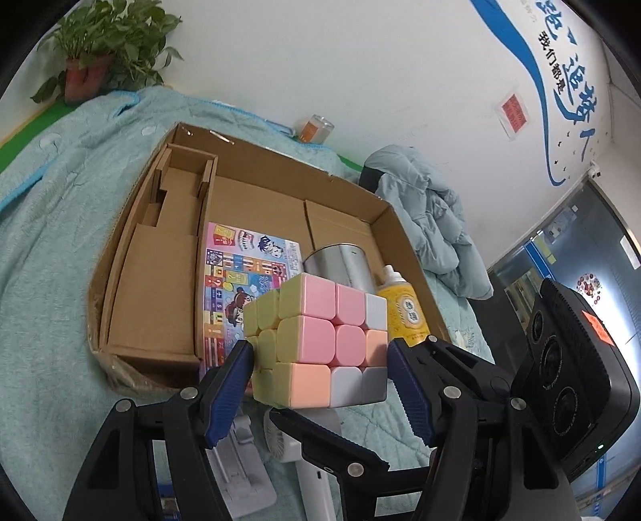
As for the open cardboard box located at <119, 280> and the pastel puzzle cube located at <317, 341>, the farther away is the open cardboard box.
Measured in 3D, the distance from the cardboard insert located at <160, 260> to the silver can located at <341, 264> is eight inches.
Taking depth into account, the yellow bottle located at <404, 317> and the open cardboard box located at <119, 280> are twelve inches apart.
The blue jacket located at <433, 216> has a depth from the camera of twenty-three inches.
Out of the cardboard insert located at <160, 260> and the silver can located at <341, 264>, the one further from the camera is the silver can.
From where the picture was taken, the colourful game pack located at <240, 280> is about ten inches away.
